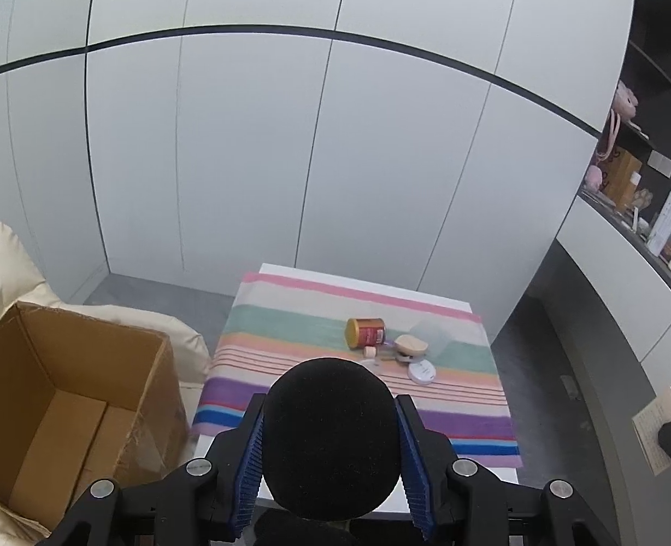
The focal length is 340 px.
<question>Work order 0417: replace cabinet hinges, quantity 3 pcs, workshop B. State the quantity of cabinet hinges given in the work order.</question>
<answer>The work order gives a quantity of 3 pcs.</answer>
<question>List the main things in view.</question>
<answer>Striped cloth, table, small jar, white round item, cardboard box, white panels, shelf, black gripper</answer>
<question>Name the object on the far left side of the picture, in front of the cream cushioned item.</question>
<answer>It is an open, empty cardboard box.</answer>
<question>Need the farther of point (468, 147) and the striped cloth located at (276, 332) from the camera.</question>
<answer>point (468, 147)</answer>
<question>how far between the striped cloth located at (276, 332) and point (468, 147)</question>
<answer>0.776 m</answer>
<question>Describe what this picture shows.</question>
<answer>A black gripper faces a table covered with a striped cloth holding a jar and a few small items, with an open cardboard box to the left and white panels behind.</answer>
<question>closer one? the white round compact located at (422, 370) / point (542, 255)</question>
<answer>the white round compact located at (422, 370)</answer>
